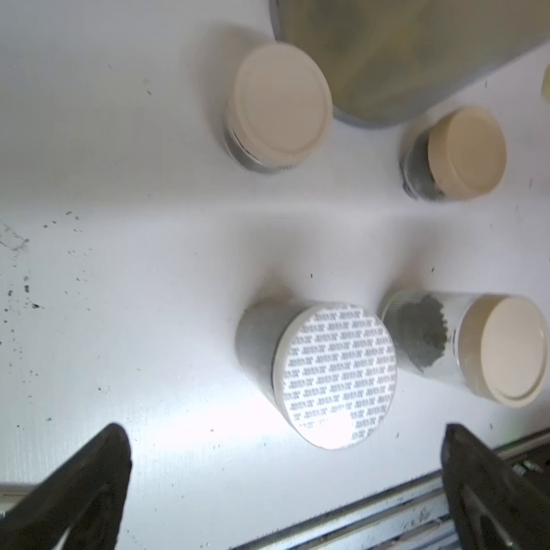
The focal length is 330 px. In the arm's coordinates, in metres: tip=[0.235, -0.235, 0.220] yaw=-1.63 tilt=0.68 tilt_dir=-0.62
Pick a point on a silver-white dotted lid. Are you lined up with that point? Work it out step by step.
Silver-white dotted lid: pixel (334, 374)
Spot straight below the gripper: (192, 340)
Error right in the image ≈ 0.067 m
Error up in the image ≈ -0.006 m
Image right, in the arm's axes = (cos(yaw), sin(yaw)) = (cos(-1.63), sin(-1.63)) = (-0.059, -0.998)
Image up, in the arm's axes = (-sin(yaw), cos(yaw)) = (0.998, -0.059)
Move = error right × image right + error up × image up = 0.067 × (-0.059, -0.998) + (-0.006) × (0.998, -0.059) = (-0.010, -0.067) m
Target = tip + move = (0.235, -0.235) + (-0.010, -0.067) = (0.225, -0.302) m
Distance to move = √((-0.010)² + (-0.067)²) = 0.068 m
Lined up (within 0.02 m)? 0.068 ≥ 0.02, so no
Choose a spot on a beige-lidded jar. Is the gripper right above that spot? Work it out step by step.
Beige-lidded jar: pixel (279, 111)
Spot straight below the gripper: (192, 340)
Error right in the image ≈ 0.046 m
Error up in the image ≈ 0.164 m
Image right, in the arm's axes = (cos(yaw), sin(yaw)) = (cos(-1.63), sin(-1.63)) = (-0.059, -0.998)
Image up, in the arm's axes = (-sin(yaw), cos(yaw)) = (0.998, -0.059)
Move = error right × image right + error up × image up = 0.046 × (-0.059, -0.998) + 0.164 × (0.998, -0.059) = (0.161, -0.056) m
Target = tip + move = (0.235, -0.235) + (0.161, -0.056) = (0.396, -0.291) m
Distance to move = √(0.161² + (-0.056)²) = 0.170 m
Lined up (within 0.02 m)? 0.170 ≥ 0.02, so no
